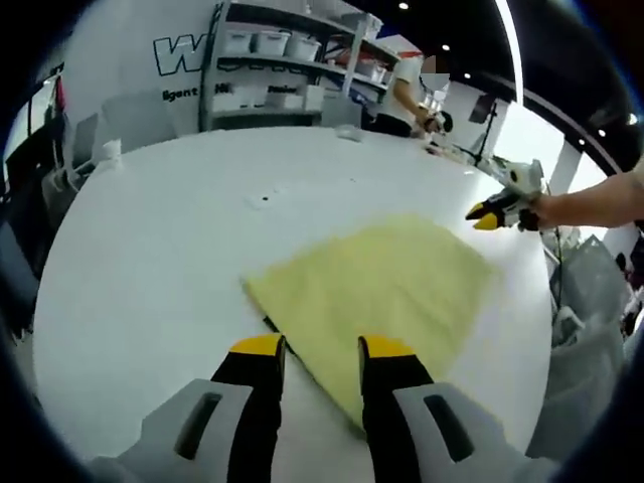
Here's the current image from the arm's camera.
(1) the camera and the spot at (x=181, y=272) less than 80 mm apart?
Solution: No.
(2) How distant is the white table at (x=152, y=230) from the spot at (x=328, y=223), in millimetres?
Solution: 277 mm.
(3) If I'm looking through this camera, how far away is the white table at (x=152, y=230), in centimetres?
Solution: 23.9 cm.
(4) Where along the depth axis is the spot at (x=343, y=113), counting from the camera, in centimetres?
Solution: 200.8 cm.
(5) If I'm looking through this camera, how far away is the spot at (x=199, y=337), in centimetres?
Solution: 15.7 cm.
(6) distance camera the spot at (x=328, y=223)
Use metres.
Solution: 0.332 m.
